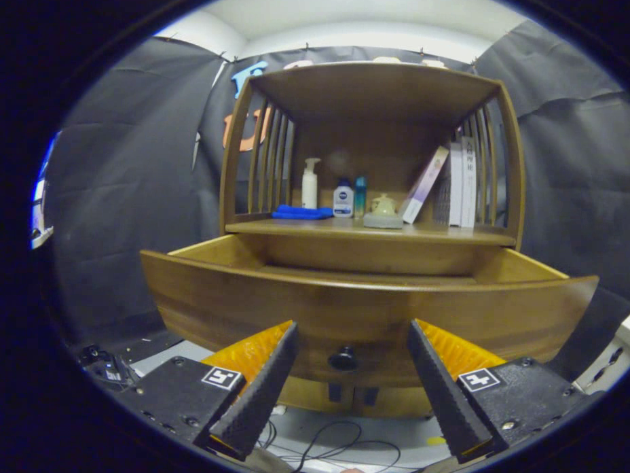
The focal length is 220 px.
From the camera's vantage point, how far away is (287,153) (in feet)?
2.254

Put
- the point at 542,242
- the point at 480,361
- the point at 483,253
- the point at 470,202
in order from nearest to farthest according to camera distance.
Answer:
the point at 480,361 → the point at 483,253 → the point at 470,202 → the point at 542,242

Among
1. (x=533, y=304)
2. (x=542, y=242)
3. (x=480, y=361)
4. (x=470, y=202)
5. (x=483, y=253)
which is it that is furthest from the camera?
(x=542, y=242)

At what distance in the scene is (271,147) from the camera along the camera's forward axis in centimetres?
58.0

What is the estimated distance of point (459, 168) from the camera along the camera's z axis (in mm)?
420

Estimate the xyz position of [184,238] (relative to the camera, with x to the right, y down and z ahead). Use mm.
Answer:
(-712, 13, 1024)

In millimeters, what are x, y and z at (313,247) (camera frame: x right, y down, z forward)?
(-3, 27, 461)

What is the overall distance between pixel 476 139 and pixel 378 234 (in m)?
0.419

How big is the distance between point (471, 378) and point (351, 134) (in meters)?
0.735

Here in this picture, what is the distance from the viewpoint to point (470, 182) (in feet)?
1.358

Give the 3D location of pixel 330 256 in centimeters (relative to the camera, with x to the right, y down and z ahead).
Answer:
(3.1, 4.8, 45.6)

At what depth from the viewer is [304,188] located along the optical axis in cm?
62.4

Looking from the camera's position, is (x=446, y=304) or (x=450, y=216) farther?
(x=450, y=216)

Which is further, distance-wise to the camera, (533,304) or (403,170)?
(403,170)

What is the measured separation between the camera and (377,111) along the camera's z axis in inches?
20.06

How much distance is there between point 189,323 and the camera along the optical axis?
0.197 metres

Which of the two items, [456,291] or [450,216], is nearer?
[456,291]

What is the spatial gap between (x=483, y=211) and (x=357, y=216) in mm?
362

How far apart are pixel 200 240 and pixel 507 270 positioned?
127.7 centimetres

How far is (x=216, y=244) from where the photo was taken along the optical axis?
340mm

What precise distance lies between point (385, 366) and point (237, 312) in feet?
0.445

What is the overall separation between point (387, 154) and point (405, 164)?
67 mm

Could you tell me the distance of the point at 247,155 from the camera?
1044 mm
